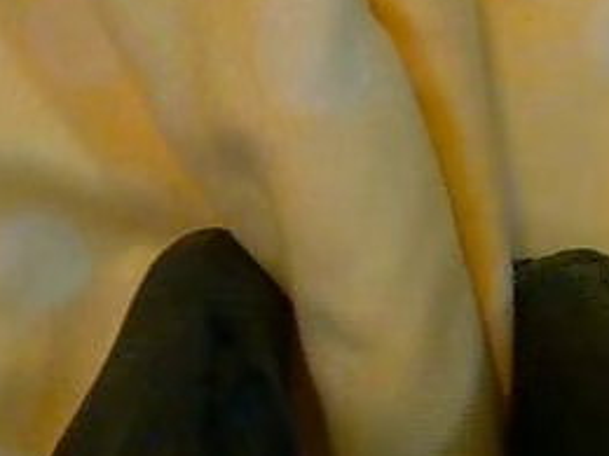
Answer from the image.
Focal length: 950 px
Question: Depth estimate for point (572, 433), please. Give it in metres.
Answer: 0.070 m

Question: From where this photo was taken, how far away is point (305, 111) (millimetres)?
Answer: 74 mm

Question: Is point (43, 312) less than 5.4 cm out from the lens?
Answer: no

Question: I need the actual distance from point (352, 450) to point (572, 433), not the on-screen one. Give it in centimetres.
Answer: 1.7 cm

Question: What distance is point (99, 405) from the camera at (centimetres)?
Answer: 6.9 cm

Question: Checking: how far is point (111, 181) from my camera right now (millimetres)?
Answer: 93 mm

